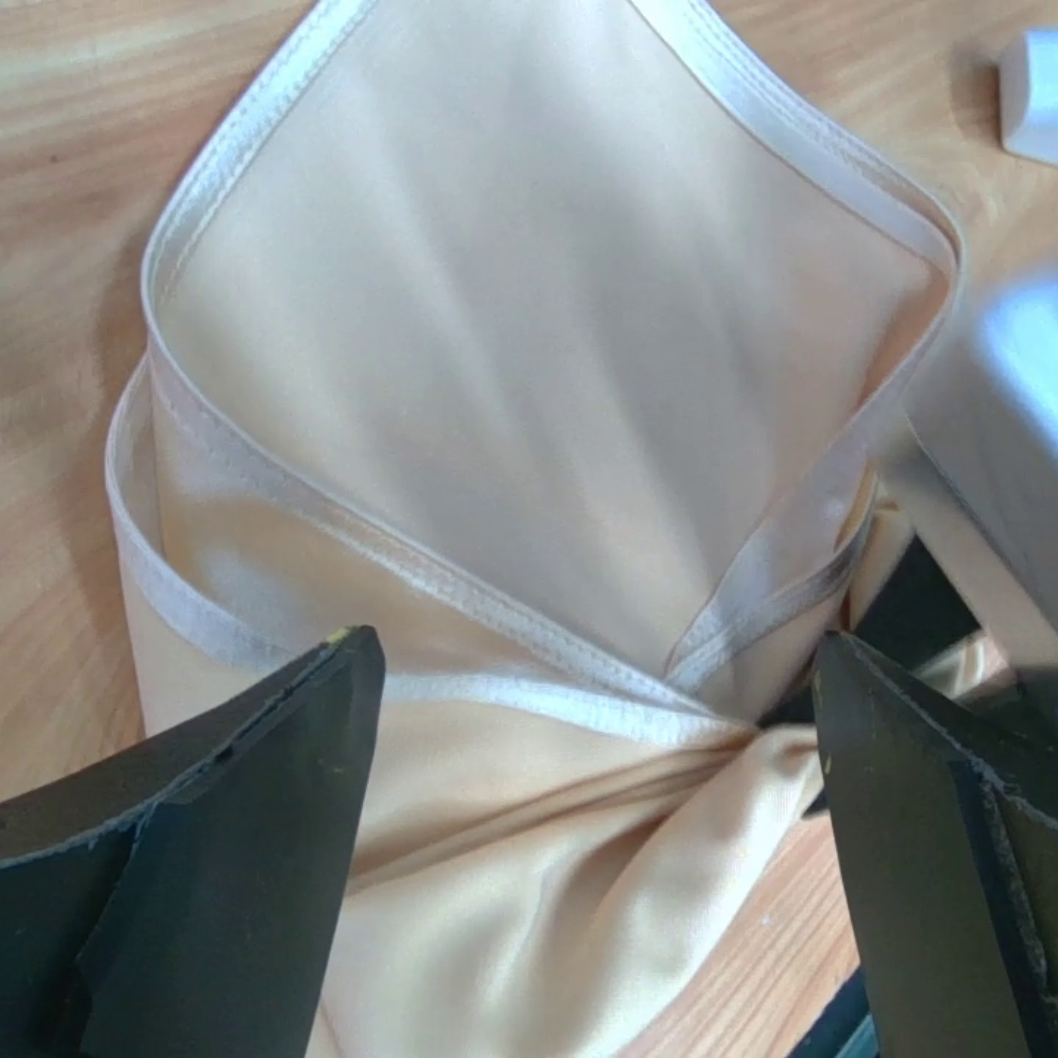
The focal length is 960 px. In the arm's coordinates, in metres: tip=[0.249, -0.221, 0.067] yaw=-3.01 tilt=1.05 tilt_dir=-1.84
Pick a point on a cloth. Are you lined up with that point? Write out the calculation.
Cloth: at (551, 284)
Going straight down, the gripper lands at: (444, 642)
Gap right in the image: about 0.027 m
Gap up in the image: about 0.080 m
Image right, in the arm's axes = (cos(yaw), sin(yaw)) = (cos(-3.01), sin(-3.01)) = (-0.991, -0.131)
Image up, in the arm's axes = (-sin(yaw), cos(yaw)) = (0.131, -0.991)
Move = gap right * image right + gap up * image up = 0.027 * (-0.991, -0.131) + 0.080 * (0.131, -0.991) = (-0.016, -0.083) m
Goal = tip + move = (0.249, -0.221) + (-0.016, -0.083) = (0.233, -0.304) m
Length of the move = sqrt((-0.016)^2 + (-0.083)^2) = 0.085 m
Lined up (within 0.02 m)? 0.085 >= 0.02, so no
